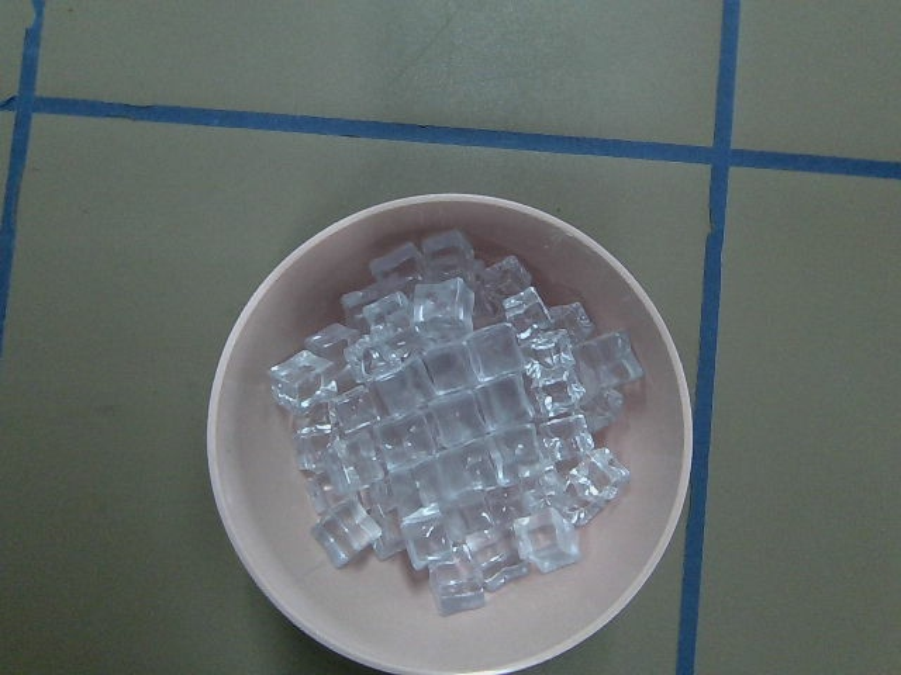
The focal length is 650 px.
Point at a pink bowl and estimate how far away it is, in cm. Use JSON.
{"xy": [368, 611], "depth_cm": 30.3}
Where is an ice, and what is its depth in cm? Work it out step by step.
Location: (545, 535)
Edge pixels: (518, 551), (574, 530)
Apparent size = sqrt((574 - 518)**2 + (551 - 530)**2) = 60 px
True size ~ 2.9 cm
Depth = focal length * true size / apparent size = 650 * 2.9 / 60 = 31.4 cm
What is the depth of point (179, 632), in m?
0.36
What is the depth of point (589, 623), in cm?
26.9
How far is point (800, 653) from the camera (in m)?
0.36
